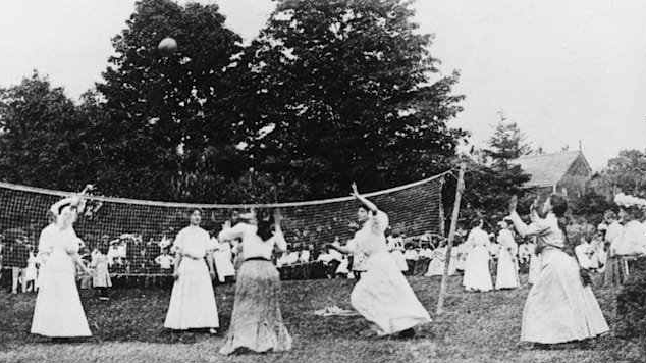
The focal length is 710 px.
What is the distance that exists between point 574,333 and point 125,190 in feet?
60.6

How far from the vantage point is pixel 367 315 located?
10713 mm

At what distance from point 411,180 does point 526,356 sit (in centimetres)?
1723

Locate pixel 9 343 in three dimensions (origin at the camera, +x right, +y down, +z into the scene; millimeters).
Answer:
(-4791, 2469, 10739)

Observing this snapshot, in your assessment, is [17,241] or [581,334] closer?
[581,334]

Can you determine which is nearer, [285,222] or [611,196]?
[285,222]

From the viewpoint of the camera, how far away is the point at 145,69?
84.4 ft

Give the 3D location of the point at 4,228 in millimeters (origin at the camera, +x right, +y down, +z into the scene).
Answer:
(-10755, 1598, 23755)

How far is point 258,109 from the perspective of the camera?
24791 mm

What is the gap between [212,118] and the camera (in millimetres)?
24996

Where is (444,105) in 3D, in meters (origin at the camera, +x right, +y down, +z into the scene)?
(4.53, -2.83, 26.87)

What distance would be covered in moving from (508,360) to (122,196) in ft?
61.6

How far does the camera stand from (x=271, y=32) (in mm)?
24852

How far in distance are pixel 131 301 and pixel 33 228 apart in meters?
10.1

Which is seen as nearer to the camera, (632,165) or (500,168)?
(500,168)

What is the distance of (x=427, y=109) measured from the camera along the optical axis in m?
26.2

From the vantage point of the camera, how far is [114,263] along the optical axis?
2143cm

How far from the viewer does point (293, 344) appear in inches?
402

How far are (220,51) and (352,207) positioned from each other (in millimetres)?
7389

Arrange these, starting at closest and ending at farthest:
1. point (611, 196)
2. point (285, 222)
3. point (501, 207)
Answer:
1. point (285, 222)
2. point (501, 207)
3. point (611, 196)

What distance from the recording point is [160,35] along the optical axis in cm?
2557

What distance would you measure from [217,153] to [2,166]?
31.4 ft

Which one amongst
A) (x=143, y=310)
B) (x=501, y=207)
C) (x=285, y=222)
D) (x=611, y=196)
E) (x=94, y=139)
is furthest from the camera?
(x=611, y=196)
